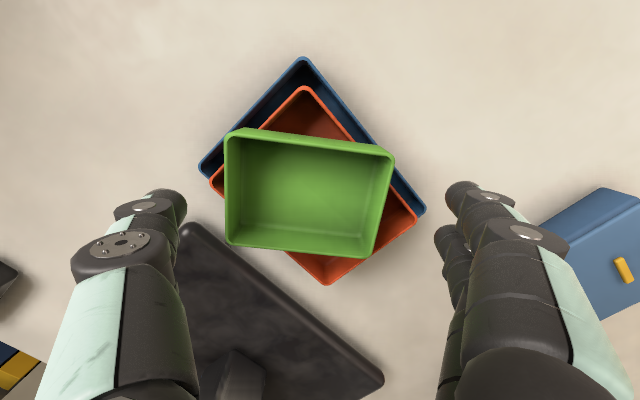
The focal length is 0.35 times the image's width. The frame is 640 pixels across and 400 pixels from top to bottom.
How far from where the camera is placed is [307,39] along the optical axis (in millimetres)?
231

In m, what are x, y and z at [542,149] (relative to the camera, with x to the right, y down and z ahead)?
(0.253, -0.057, 0.275)

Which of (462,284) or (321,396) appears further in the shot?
(321,396)

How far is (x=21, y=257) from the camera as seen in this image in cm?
31.9

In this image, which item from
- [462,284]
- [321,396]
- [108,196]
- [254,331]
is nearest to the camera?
[462,284]

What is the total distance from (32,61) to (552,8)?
0.50m

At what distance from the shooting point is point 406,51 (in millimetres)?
236

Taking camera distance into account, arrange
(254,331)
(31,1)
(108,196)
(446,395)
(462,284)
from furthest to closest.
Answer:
1. (254,331)
2. (108,196)
3. (31,1)
4. (462,284)
5. (446,395)

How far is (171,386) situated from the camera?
51mm

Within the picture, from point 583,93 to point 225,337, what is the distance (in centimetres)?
51.6

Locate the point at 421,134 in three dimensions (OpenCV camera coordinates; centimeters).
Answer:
(11.2, -7.2, 26.7)

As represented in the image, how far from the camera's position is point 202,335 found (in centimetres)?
33.6

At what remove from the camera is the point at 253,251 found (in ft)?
1.05

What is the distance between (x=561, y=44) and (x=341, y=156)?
24.9 centimetres

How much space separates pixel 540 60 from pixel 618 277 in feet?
0.89

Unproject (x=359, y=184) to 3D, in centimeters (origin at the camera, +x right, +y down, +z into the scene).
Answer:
(3.4, -1.4, 21.0)

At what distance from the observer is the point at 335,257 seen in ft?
0.92

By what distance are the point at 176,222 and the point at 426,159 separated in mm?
254

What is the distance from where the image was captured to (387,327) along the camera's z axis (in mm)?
377

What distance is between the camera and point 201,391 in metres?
0.32

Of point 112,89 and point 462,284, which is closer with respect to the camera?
point 462,284

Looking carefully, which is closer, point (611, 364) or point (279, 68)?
point (611, 364)

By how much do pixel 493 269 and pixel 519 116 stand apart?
27.8 cm
